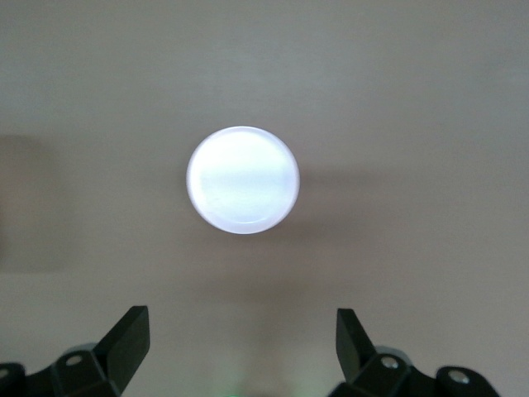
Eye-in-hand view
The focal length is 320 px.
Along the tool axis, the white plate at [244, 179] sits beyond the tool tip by 40.0 cm.
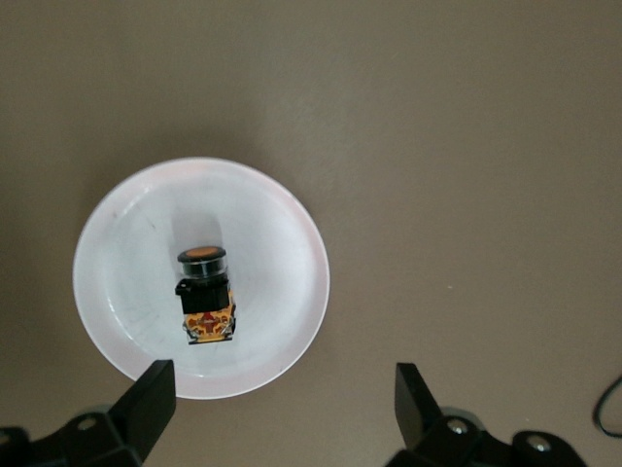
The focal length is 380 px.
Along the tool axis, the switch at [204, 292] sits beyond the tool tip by 10.5 cm.
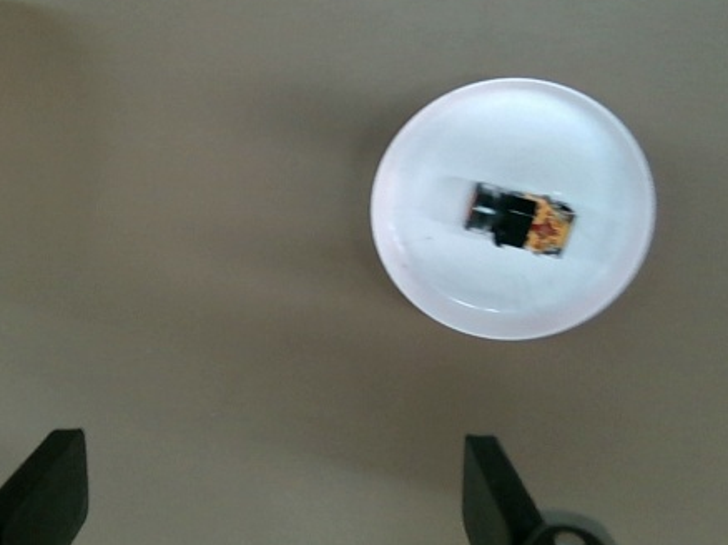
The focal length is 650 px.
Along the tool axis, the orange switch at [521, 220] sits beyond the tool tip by 26.5 cm.
